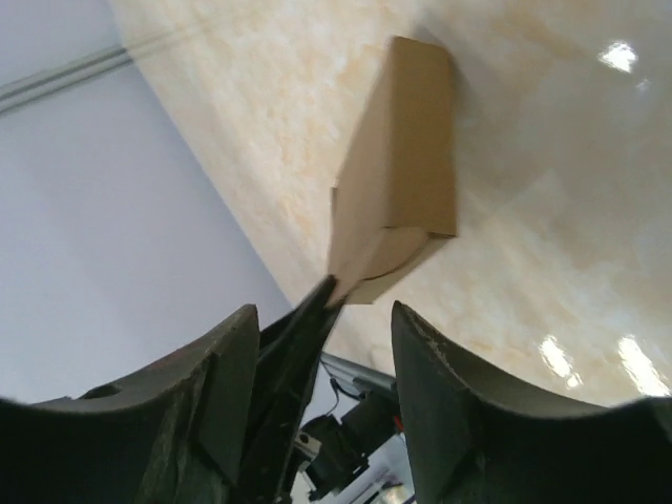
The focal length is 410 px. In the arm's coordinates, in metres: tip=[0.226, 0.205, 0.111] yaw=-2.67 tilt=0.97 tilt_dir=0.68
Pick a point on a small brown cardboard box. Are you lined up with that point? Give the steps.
Small brown cardboard box: pixel (393, 214)
Where the gripper would land, going straight down: (395, 266)
Error right in the image ≈ -0.006 m
Error up in the image ≈ 0.026 m
Image right, in the arm's axes = (cos(yaw), sin(yaw)) = (cos(-2.67), sin(-2.67)) = (-0.891, -0.454)
Image up, in the arm's axes = (-sin(yaw), cos(yaw)) = (0.454, -0.891)
Move = error right * image right + error up * image up = -0.006 * (-0.891, -0.454) + 0.026 * (0.454, -0.891) = (0.017, -0.020) m
Goal = tip + move = (0.226, 0.205) + (0.017, -0.020) = (0.243, 0.185) m
Distance to move = sqrt(0.017^2 + (-0.020)^2) = 0.026 m
Lined up (within 0.02 m)? 0.026 >= 0.02, so no
